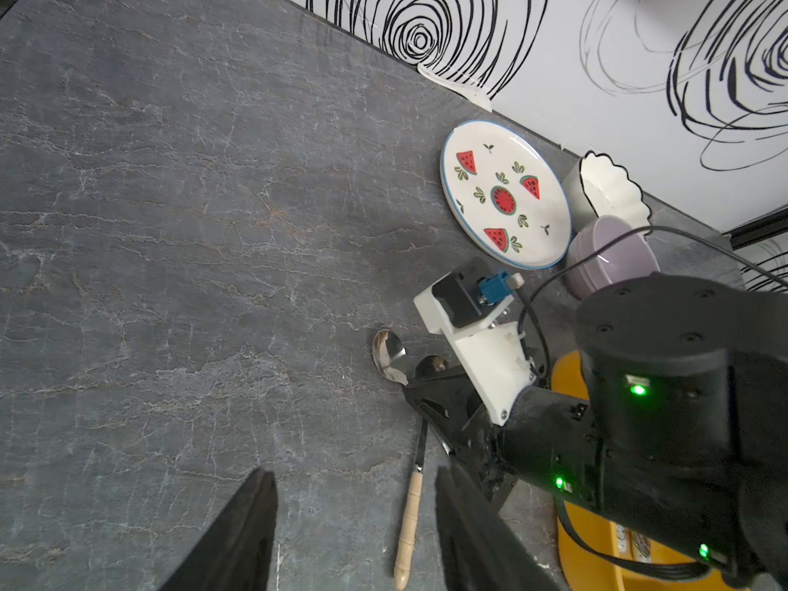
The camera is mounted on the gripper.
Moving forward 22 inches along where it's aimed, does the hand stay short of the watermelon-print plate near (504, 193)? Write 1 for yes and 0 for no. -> 0
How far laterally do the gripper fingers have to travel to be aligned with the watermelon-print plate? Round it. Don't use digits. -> right: eight inches
